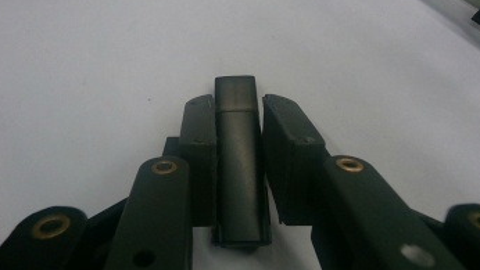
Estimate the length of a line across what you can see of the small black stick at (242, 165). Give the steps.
True size ≈ 5.5 cm
Opposite edges: (242, 76), (242, 247)
Apparent size = 247 - 76 = 171 px
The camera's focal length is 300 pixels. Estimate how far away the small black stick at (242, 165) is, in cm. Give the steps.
Depth = focal length · true size / apparent size = 300 · 5.5 / 171 = 9.6 cm
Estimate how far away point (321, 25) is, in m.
0.136
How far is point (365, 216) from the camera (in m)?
0.056
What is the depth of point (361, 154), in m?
0.109
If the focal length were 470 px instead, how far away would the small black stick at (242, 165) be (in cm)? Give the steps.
Depth = focal length · true size / apparent size = 470 · 5.5 / 171 = 15.1 cm
